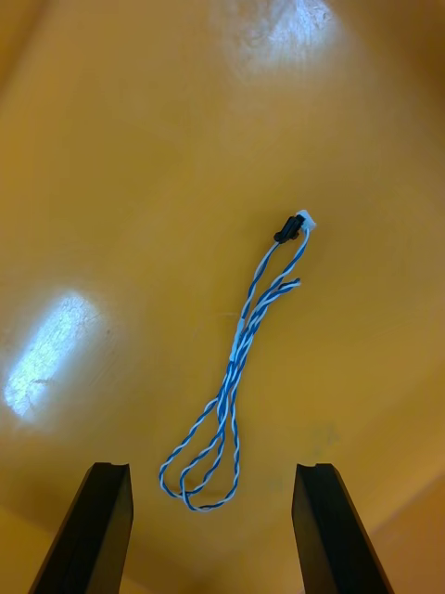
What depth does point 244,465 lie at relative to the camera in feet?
0.61

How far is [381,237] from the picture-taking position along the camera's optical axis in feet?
0.51

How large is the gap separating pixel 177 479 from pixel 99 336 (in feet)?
0.29

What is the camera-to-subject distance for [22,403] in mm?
179

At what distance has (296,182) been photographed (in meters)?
0.15

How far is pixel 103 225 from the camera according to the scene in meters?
0.15

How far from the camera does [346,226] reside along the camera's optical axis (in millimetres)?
154

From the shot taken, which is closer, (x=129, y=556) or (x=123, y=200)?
(x=123, y=200)

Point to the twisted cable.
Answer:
(235, 372)

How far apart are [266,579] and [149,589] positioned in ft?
0.23

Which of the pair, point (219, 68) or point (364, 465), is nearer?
point (219, 68)

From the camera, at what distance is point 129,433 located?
0.18 metres

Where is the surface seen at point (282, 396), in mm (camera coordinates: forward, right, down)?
(176, 33, 48)

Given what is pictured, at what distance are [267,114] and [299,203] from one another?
0.04 meters

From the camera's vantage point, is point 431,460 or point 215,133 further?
point 431,460

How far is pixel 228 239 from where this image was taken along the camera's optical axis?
0.15m

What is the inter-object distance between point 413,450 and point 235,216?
148 millimetres

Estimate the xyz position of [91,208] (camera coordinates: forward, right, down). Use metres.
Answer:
(0.152, -0.051, -0.037)
